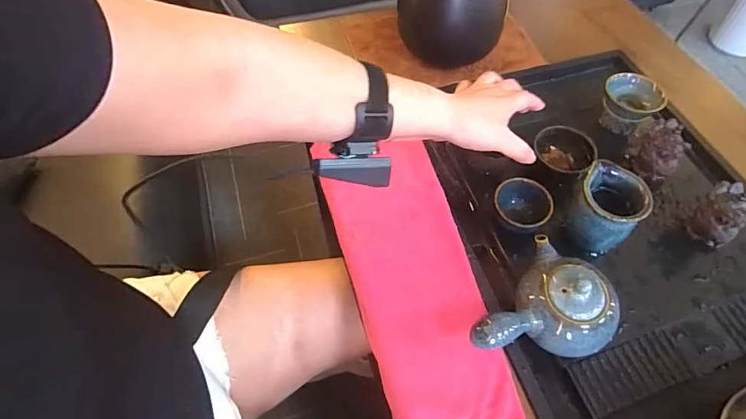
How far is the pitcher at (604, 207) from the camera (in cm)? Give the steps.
Edges: (636, 174), (572, 240)
Actual size ≈ 9.9 cm
Size in pixels = √((636 − 572)² + (240 − 174)²) = 92 px
Focal length ≈ 430 px
Distance from the camera = focal length × actual size / size in pixels = 430 × 9.9 / 92 = 46.3 cm
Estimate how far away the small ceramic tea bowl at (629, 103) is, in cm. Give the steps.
Edges: (601, 101), (667, 101)
Actual size ≈ 8.7 cm
Size in pixels = 667 − 601 = 66 px
Distance from the camera = focal length × actual size / size in pixels = 430 × 8.7 / 66 = 56.7 cm
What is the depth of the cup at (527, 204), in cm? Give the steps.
Edges: (493, 203), (554, 203)
Actual size ≈ 6.8 cm
Size in pixels = 554 − 493 = 61 px
Distance from the camera = focal length × actual size / size in pixels = 430 × 6.8 / 61 = 47.9 cm
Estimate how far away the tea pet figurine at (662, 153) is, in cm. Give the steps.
Edges: (659, 117), (659, 181)
Actual size ≈ 7.8 cm
Size in pixels = 181 − 117 = 64 px
Distance from the camera = focal length × actual size / size in pixels = 430 × 7.8 / 64 = 52.4 cm
